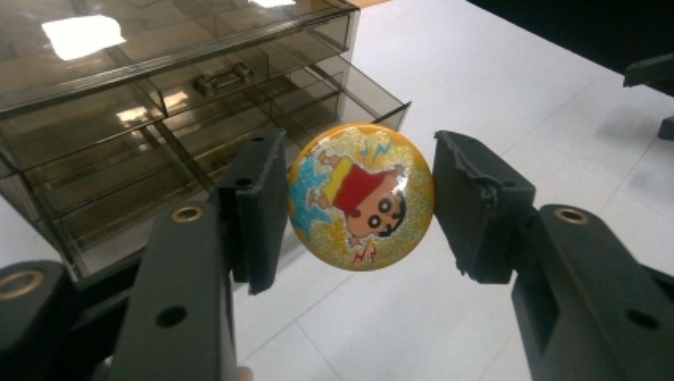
**How wide is the round domed badge where the fingers would close on it?
[a] 8 cm [b] 4 cm**
[b] 4 cm

**Depth reading at the round domed badge?
[a] 21 cm [b] 9 cm [c] 45 cm [d] 98 cm**
[b] 9 cm

